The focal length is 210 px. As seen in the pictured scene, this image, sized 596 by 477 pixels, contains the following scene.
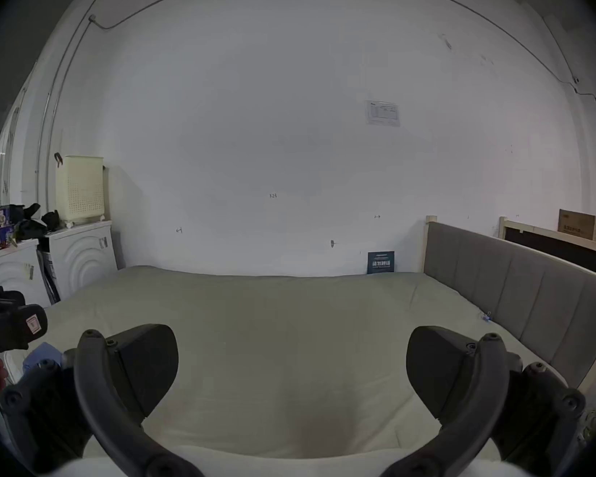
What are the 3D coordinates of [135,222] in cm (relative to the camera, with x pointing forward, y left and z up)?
(120.9, 120.0, 9.9)

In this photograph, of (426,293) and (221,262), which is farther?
(221,262)

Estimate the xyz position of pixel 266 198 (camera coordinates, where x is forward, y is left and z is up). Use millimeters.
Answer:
(1143, 181, 226)

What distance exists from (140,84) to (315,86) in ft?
4.55

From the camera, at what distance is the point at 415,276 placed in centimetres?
104.6

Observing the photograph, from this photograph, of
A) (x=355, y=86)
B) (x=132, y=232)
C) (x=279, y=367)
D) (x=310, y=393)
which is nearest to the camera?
(x=310, y=393)

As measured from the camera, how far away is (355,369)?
0.47m

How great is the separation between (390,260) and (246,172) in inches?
39.73

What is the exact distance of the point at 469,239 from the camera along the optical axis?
699 mm

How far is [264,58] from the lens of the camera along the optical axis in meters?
0.95

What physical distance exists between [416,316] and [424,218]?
27.65 inches

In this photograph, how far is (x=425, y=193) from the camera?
109.3cm

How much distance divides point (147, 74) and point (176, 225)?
4.175 feet

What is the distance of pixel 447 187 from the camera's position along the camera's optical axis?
107.2cm

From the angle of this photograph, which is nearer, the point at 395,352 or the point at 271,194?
the point at 395,352

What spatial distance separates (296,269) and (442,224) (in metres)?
0.88

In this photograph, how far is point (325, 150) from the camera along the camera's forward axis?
1074mm

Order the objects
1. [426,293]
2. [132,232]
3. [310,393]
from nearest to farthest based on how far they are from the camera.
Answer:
[310,393] < [426,293] < [132,232]

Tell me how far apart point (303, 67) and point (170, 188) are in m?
1.14

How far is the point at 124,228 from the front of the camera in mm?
1224

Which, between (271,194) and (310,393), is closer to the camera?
(310,393)

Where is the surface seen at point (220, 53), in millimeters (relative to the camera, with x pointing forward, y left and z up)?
(946, 528, 1240)

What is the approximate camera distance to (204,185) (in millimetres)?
1139
